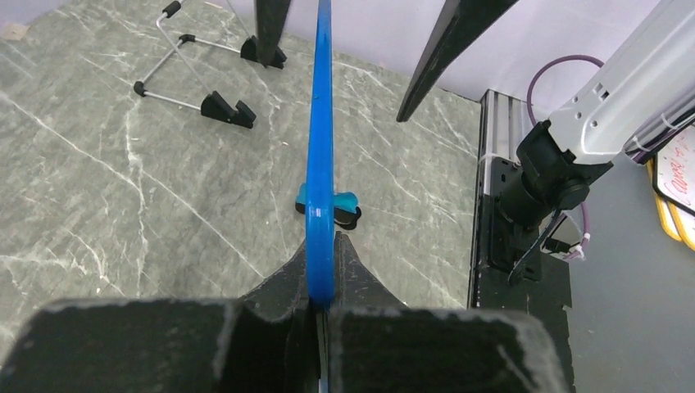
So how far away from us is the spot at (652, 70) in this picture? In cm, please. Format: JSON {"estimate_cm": 29.3}
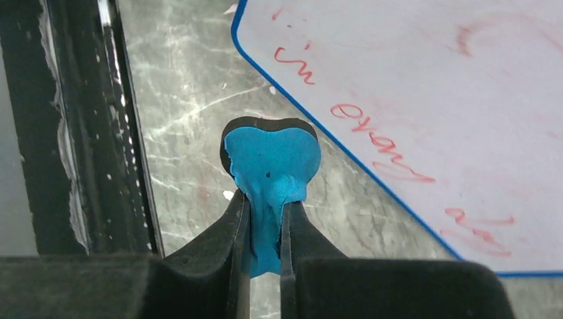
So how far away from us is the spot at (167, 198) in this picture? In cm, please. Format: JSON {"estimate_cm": 32.4}
